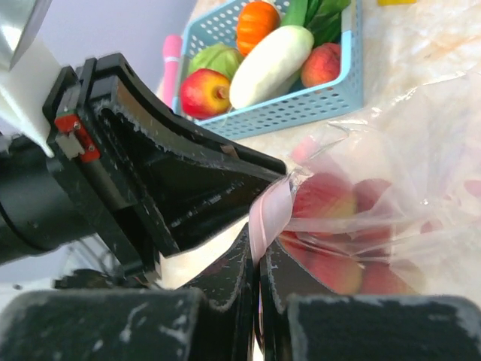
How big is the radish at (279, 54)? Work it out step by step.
Physical size ~ 12.7 cm
Endpoints: (230, 102), (306, 29)
Size in the image = sqrt((306 - 230)**2 + (102 - 29)**2) = 105 px
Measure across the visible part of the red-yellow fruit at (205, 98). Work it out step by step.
Physical size ~ 6.6 cm
Endpoints: (205, 68), (205, 118)
Size in the image = 118 - 68 = 50 px
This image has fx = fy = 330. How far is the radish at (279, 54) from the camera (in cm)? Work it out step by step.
Depth = focal length * physical size / size in the image = 330 * 12.7 / 105 = 39.9 cm
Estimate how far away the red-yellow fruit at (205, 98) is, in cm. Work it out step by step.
Depth = focal length * physical size / size in the image = 330 * 6.6 / 50 = 43.6 cm
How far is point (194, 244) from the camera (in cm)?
18.5
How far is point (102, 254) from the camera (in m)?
0.654
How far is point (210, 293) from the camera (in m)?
0.071
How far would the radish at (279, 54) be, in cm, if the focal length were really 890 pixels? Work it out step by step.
Depth = focal length * physical size / size in the image = 890 * 12.7 / 105 = 107.6 cm
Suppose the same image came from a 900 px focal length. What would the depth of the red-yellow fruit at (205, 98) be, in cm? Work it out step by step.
Depth = focal length * physical size / size in the image = 900 * 6.6 / 50 = 118.8 cm
